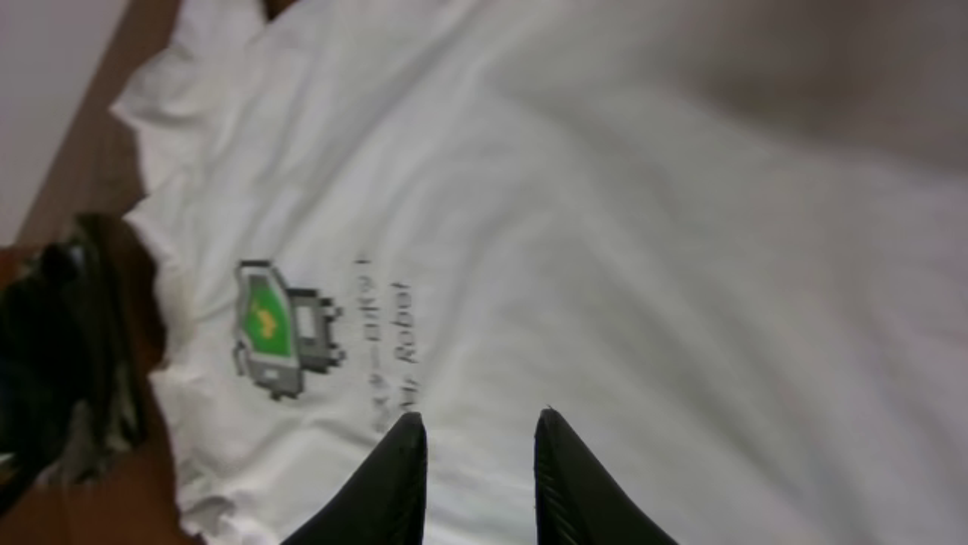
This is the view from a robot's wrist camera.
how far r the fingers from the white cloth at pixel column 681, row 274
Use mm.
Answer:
Approximately 132 millimetres
